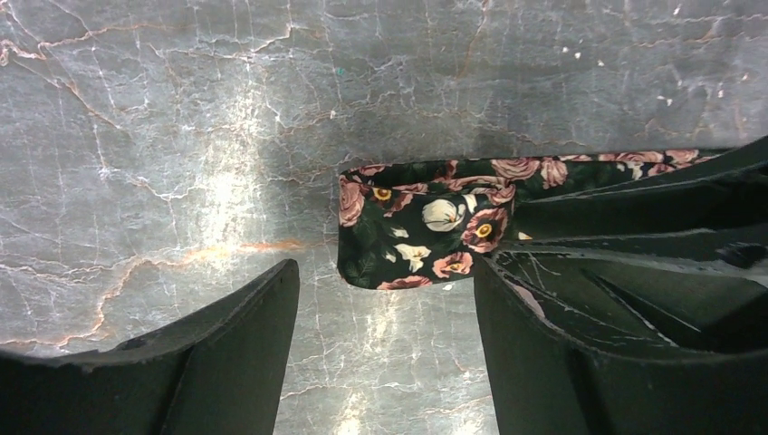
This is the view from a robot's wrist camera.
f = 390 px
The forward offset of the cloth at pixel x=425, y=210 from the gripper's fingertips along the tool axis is 18 millimeters.
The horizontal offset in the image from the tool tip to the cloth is 16 millimeters right.
